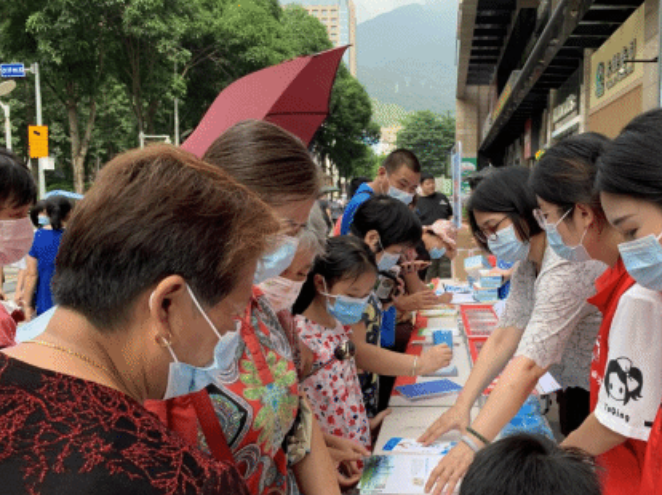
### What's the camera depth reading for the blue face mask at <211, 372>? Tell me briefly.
The depth is 132 centimetres.

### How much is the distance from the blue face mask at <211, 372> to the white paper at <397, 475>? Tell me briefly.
About 84 centimetres apart.

